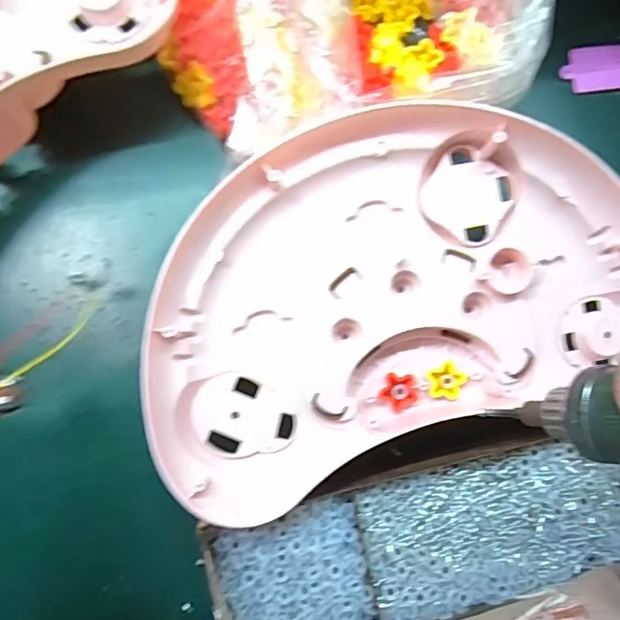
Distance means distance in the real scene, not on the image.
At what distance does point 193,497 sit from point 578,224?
0.308 metres

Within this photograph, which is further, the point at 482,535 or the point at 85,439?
the point at 85,439

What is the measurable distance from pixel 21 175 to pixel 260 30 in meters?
0.197

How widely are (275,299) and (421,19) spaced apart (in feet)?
0.793

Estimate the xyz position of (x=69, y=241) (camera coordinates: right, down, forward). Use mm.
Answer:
(-165, -45, 389)

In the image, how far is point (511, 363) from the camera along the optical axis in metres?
0.342

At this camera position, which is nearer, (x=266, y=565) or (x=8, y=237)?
(x=266, y=565)

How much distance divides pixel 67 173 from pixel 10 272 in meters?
0.080

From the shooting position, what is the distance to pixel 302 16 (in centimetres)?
33.8

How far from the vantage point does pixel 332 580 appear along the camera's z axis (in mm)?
319

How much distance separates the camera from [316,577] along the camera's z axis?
0.322 metres

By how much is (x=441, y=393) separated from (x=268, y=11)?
254mm

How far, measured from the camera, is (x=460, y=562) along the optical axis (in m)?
0.324

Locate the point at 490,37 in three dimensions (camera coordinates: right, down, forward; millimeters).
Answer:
(129, -190, 381)

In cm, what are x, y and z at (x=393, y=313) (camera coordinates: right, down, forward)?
(5.6, 0.4, 34.6)

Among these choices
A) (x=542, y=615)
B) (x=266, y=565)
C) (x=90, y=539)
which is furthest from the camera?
(x=90, y=539)

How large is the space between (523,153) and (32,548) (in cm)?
42.2

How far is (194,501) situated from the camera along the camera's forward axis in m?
0.305

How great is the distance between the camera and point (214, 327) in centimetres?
34.3

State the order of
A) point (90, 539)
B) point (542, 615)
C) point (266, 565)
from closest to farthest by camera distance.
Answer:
point (542, 615) → point (266, 565) → point (90, 539)

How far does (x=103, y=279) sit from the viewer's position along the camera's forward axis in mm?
379

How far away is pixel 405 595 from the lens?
12.48 inches

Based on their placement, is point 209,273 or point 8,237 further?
point 8,237
